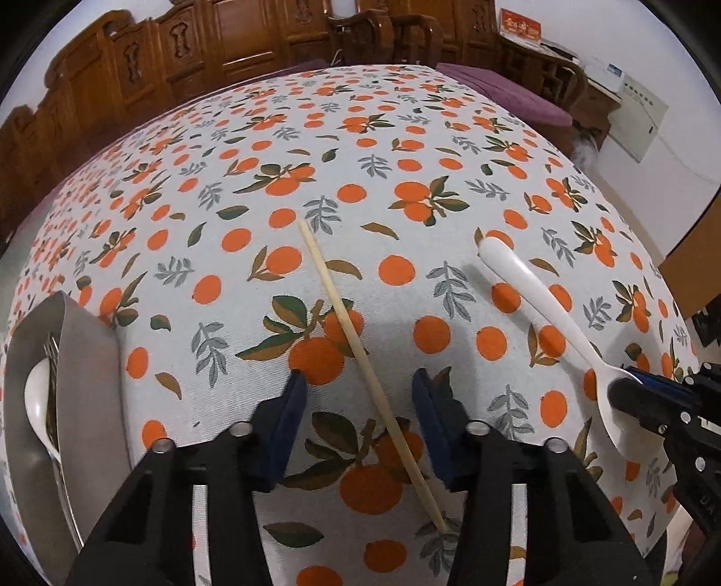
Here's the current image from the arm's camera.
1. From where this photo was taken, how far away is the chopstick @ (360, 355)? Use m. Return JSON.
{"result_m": 0.134}
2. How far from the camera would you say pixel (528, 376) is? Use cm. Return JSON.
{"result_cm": 12.6}
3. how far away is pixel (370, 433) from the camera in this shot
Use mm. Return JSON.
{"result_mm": 116}
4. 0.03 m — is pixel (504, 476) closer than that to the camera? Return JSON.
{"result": false}
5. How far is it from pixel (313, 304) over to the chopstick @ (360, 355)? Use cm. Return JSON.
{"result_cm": 3.8}
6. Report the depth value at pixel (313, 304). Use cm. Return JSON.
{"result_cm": 14.7}
